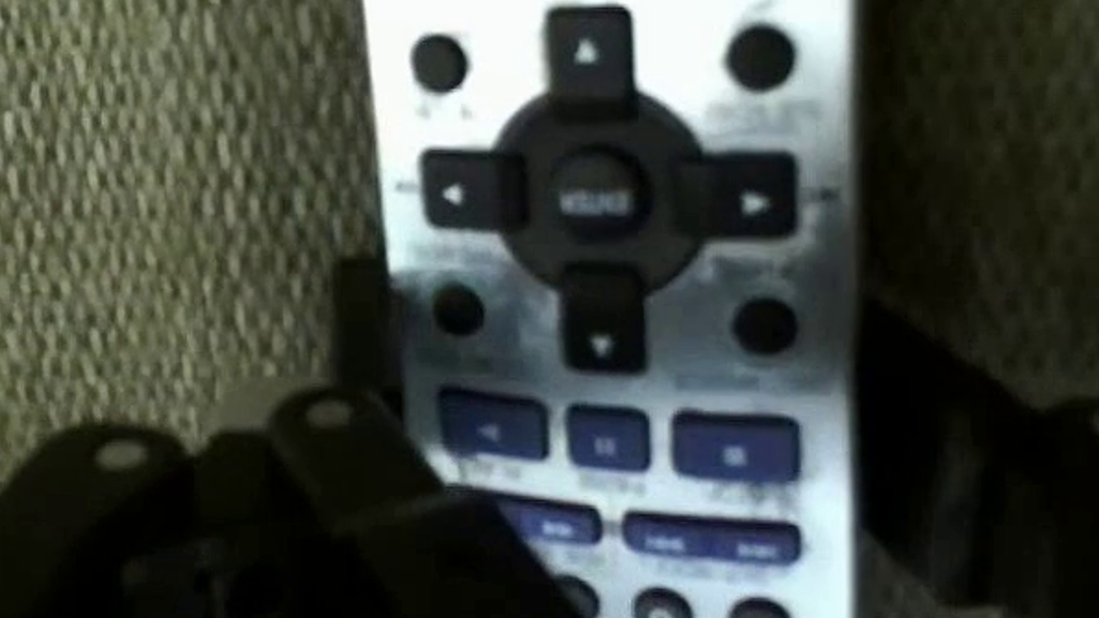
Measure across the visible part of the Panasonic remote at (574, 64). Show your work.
True span ≈ 4.9 cm
Edges: (370, 65), (851, 63)
Apparent span = √((851 - 370)² + (65 - 63)²) = 481 px
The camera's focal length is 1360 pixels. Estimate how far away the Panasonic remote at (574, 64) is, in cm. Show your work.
Depth = focal length · true span / apparent span = 1360 · 4.9 / 481 = 13.9 cm
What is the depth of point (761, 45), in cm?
13.1
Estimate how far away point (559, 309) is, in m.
0.145
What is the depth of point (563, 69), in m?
0.139
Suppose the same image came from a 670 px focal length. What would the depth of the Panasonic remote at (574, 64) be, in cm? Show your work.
Depth = focal length · true span / apparent span = 670 · 4.9 / 481 = 6.8 cm
